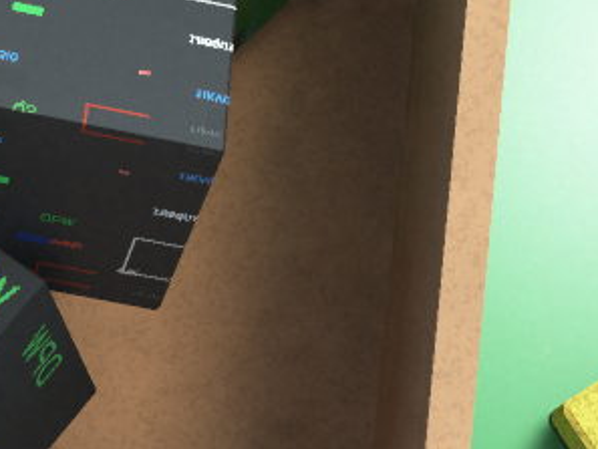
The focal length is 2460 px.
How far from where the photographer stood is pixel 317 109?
805mm

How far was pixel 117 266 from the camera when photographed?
0.604 meters

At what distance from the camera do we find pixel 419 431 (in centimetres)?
59.4

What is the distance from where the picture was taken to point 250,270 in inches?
31.32

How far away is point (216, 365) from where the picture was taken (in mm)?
790

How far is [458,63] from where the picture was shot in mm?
597
